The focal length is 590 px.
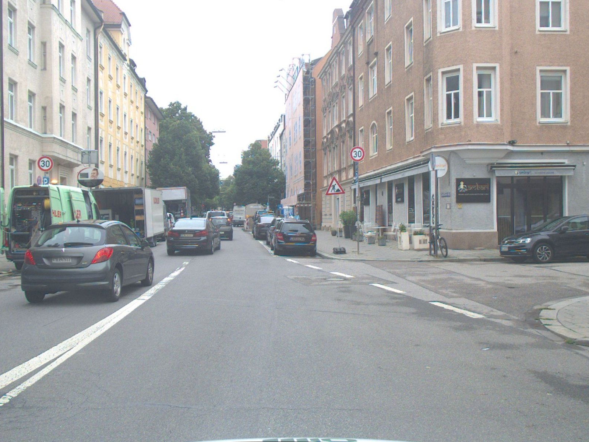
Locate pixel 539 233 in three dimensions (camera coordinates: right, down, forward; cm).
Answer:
(770, 38, 1887)

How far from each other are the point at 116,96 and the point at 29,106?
23825 mm

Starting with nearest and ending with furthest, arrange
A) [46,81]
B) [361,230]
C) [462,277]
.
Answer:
1. [462,277]
2. [46,81]
3. [361,230]

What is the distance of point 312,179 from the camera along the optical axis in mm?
62754

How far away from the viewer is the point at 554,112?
2440 centimetres

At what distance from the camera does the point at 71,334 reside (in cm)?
786

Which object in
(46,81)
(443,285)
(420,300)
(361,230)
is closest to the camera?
(420,300)

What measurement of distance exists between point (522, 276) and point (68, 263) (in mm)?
10517

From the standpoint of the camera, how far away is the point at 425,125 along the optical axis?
25.0m

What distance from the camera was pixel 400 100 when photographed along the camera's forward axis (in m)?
30.1

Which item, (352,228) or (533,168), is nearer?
(533,168)

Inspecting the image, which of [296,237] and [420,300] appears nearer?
[420,300]

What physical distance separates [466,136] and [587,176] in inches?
207

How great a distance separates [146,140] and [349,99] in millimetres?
39420

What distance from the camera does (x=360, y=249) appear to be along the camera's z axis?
2561cm

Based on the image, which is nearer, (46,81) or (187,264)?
(187,264)

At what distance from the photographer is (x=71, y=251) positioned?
10.5 metres

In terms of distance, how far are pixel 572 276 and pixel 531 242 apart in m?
4.26

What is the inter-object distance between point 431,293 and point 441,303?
1.38 m

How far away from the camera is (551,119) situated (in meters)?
23.9

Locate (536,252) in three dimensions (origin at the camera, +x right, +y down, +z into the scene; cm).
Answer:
(746, 94, 1857)

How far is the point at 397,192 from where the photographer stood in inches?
1234

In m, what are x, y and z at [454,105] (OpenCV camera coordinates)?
(6.27, -4.31, 23.51)
